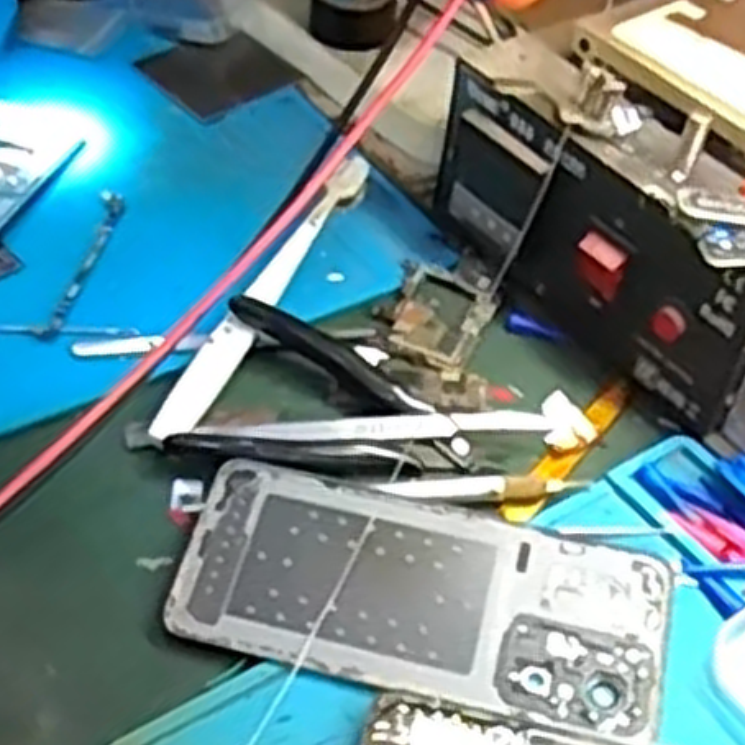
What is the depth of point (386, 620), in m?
0.396
